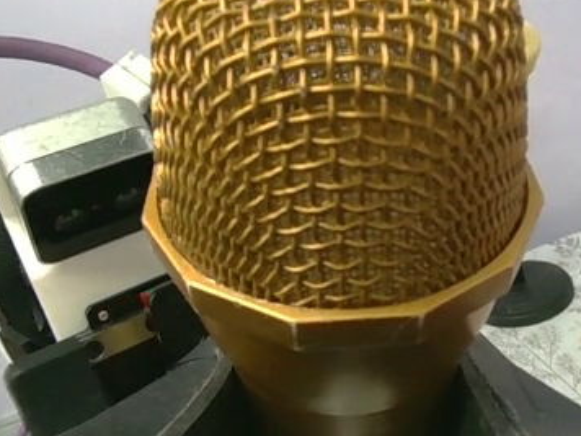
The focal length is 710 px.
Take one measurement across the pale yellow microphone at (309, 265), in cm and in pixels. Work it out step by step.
Actual size ≈ 4.7 cm
Opposite edges: (167, 265), (516, 265)
Size in the image = 516 − 167 = 349 px
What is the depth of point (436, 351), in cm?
9.6
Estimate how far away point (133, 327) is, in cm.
21.5
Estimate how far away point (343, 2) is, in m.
0.078
